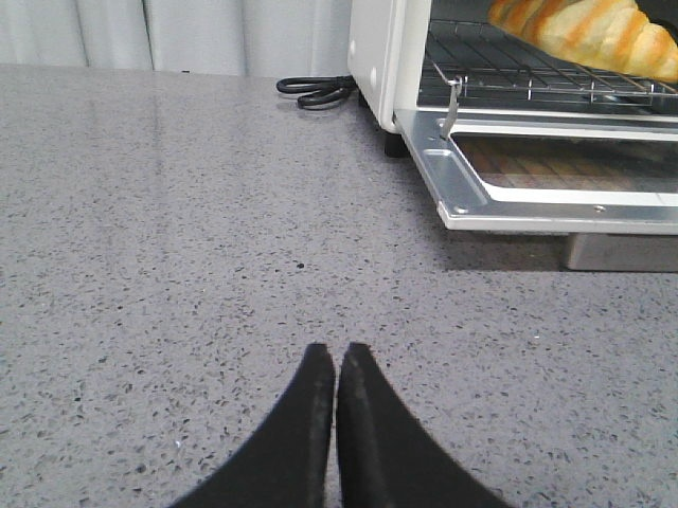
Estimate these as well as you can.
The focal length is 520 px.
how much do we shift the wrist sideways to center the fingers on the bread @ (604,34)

The lateral offset of the bread @ (604,34) from the gripper fingertips is 19.0 cm right.

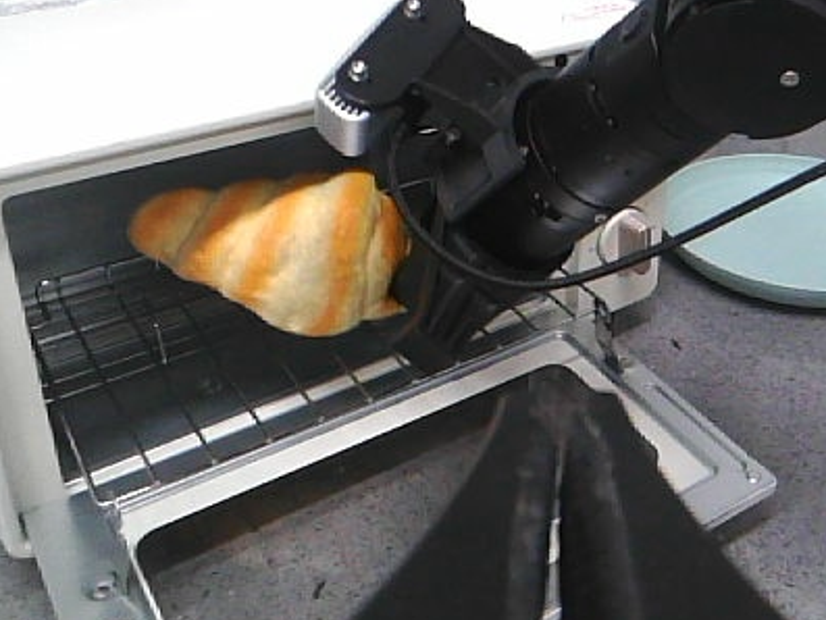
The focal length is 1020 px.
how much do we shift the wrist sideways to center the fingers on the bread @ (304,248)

The lateral offset of the bread @ (304,248) from the gripper fingertips is 11.2 cm left.

